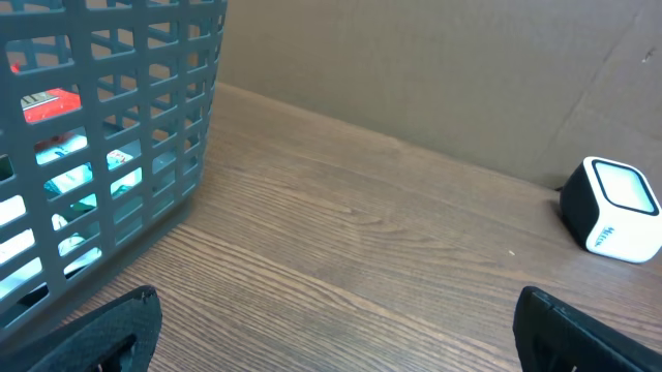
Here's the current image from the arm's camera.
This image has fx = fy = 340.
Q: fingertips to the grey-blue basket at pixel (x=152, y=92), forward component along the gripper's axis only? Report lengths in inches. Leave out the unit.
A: 5.2
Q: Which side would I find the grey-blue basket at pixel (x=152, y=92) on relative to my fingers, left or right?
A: left
